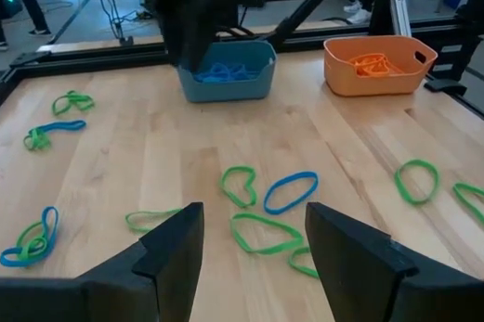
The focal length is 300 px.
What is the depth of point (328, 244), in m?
0.089
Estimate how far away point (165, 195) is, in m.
0.332
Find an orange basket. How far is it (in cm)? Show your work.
Location: (374, 64)
Edges: (324, 67), (433, 62)
Size in the image = sqrt((433 - 324)^2 + (67 - 62)^2) = 109 px
True size ≈ 15.8 cm
Depth = focal length * true size / size in the image = 300 * 15.8 / 109 = 43.5 cm
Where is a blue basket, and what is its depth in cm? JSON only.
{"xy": [253, 54], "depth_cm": 50.7}
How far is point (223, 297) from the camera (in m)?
0.245
